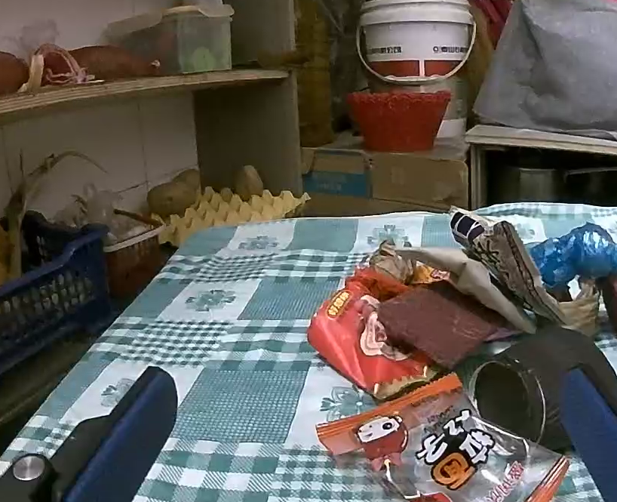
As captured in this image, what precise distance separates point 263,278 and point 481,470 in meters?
0.327

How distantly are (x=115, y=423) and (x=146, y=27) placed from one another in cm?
76.3

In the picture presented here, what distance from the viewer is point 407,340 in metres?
0.290

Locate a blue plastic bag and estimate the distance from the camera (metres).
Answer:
(578,255), 0.291 metres

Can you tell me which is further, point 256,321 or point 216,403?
point 256,321

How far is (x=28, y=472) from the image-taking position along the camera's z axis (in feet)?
0.218

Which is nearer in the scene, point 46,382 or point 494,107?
point 46,382

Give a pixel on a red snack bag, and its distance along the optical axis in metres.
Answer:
(359, 334), 0.315 metres

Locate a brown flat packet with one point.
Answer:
(438, 323)

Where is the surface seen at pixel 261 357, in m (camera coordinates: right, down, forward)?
(-0.037, 0.080, 0.348)

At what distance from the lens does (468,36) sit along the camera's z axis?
1.063 m

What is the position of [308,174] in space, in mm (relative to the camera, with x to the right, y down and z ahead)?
(-2, -164, 997)

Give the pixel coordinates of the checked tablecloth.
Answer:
(231,410)

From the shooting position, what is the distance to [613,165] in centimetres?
93.2

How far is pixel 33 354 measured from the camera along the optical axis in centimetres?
47.0

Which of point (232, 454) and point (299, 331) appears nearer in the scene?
point (232, 454)

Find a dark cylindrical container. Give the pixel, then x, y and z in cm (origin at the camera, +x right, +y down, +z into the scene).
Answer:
[521, 395], at (10.6, 7.4, 21.1)

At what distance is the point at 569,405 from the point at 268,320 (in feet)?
1.050

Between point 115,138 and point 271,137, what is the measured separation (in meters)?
0.330

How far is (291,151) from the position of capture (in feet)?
3.160

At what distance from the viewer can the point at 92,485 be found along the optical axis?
71 millimetres

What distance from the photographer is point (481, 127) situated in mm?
1070

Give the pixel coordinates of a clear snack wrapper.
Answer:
(453,459)
